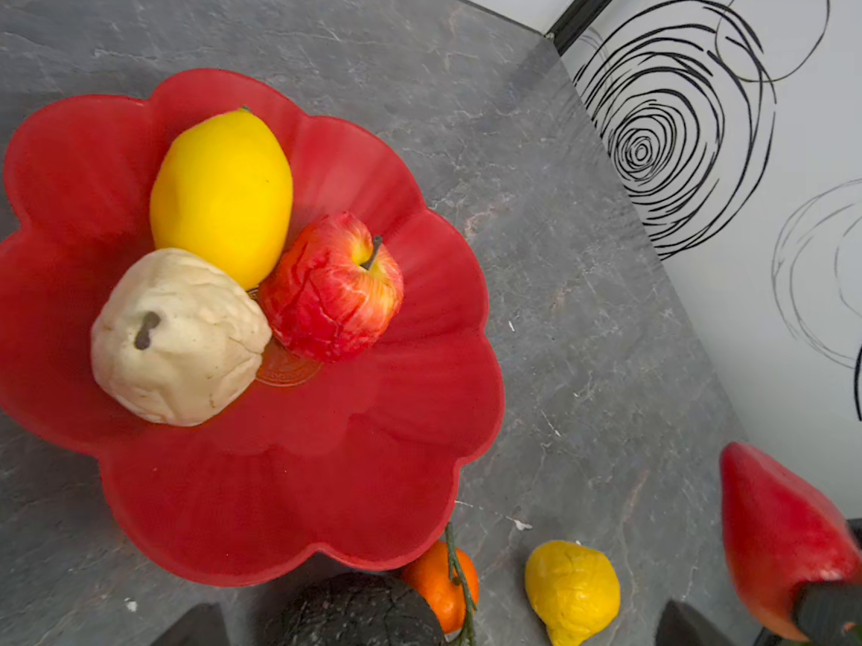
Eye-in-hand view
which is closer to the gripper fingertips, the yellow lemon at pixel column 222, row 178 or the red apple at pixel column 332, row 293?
the red apple
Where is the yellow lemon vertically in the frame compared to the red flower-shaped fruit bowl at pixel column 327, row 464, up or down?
up
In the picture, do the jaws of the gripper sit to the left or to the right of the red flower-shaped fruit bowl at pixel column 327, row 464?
right
